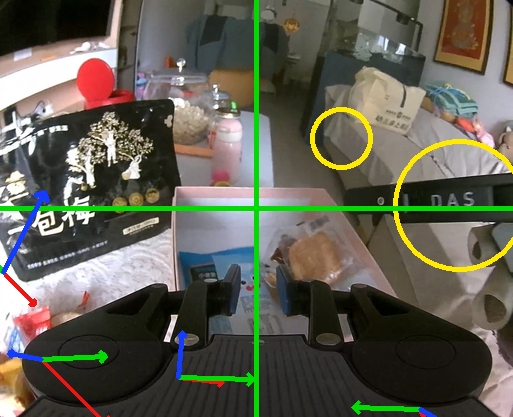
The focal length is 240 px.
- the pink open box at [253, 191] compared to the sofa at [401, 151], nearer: The pink open box
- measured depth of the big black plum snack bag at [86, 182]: 201 mm
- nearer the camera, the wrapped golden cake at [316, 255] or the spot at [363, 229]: The wrapped golden cake at [316, 255]
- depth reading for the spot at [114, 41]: 1566 mm
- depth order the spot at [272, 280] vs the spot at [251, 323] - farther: The spot at [272, 280]
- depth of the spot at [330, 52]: 1608 mm
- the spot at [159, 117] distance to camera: 237 mm
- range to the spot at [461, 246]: 575 mm
